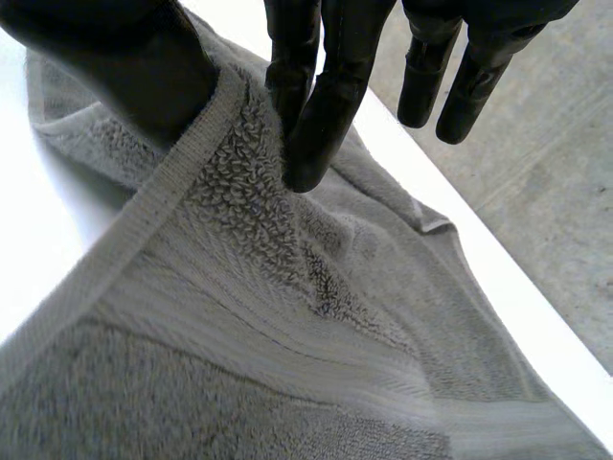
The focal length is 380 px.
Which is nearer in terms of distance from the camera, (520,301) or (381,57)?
(520,301)

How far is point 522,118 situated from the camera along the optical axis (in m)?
0.60

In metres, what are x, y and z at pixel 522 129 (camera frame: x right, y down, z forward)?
(0.353, -0.156, 0.602)

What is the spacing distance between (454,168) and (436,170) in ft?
0.10

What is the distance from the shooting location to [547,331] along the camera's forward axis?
47.5 cm

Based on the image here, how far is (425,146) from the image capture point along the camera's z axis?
731 mm

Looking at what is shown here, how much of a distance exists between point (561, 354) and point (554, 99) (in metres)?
0.38

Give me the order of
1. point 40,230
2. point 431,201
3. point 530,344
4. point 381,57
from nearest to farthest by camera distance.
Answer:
point 40,230, point 530,344, point 431,201, point 381,57

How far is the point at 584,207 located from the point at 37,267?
63.7 cm

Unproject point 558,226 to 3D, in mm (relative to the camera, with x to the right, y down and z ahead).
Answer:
(379, 0, 554)

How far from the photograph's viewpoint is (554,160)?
566mm

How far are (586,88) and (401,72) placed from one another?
0.34m

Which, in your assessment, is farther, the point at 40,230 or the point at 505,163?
the point at 505,163

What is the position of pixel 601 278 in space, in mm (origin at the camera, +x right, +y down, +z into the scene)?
(408, 71, 512)

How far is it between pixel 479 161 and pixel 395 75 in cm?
28.1

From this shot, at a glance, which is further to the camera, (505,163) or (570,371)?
(505,163)

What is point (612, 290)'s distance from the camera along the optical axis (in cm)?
50.2

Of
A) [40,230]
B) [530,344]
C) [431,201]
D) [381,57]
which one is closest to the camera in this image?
[40,230]

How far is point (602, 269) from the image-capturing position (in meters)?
0.51

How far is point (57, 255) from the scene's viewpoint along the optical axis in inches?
7.16

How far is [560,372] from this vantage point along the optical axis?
41.9cm

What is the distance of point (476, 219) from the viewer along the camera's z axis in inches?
24.65

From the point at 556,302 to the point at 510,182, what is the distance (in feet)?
0.64
